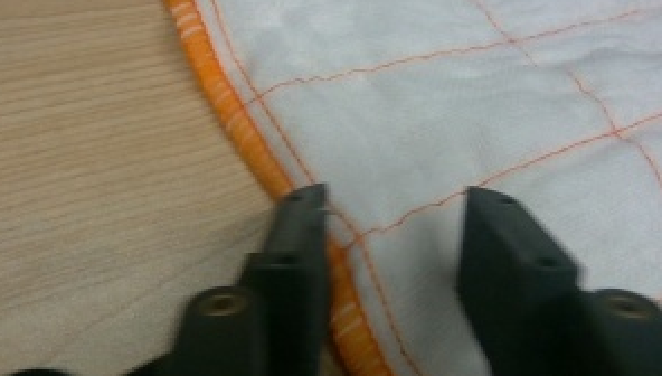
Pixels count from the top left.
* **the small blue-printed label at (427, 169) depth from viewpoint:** no small blue-printed label in view
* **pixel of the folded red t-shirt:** folded red t-shirt not found
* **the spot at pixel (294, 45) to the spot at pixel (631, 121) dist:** 100 mm
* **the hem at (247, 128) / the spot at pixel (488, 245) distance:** 70 mm
